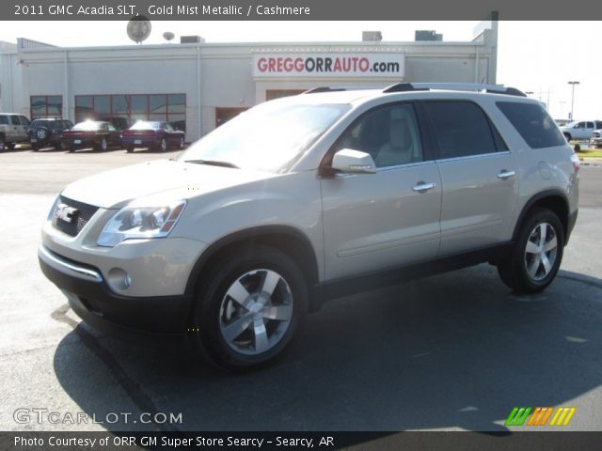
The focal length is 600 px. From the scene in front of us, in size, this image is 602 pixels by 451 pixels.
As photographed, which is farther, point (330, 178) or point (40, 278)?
point (40, 278)

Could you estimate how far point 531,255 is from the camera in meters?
5.68

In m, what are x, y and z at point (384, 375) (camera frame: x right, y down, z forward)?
(0.54, 0.97, 3.89)

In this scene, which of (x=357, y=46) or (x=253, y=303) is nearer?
(x=253, y=303)

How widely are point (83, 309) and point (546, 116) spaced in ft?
15.3

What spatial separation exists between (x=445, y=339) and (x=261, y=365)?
1489 millimetres

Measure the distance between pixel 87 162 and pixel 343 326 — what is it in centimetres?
2021

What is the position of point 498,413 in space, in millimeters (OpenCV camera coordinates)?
(1113, 1066, 3414)

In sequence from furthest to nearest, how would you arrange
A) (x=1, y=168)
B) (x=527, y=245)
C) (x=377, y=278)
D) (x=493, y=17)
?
(x=493, y=17), (x=1, y=168), (x=527, y=245), (x=377, y=278)

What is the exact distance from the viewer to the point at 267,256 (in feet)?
12.7

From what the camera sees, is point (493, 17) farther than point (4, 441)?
Yes

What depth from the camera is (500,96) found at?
18.5 ft

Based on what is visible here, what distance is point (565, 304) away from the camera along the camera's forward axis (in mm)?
5438

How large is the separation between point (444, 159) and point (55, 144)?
2918cm

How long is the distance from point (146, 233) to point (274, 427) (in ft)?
4.34

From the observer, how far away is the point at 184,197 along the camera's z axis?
143 inches

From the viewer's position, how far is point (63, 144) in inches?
1160

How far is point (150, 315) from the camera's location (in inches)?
138

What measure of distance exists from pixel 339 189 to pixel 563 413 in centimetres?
195

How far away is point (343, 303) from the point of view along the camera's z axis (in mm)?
5508

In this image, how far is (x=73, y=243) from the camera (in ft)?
12.3

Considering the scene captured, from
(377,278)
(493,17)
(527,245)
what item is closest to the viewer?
(377,278)

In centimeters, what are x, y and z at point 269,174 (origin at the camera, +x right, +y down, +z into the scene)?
(-21, -34, 402)
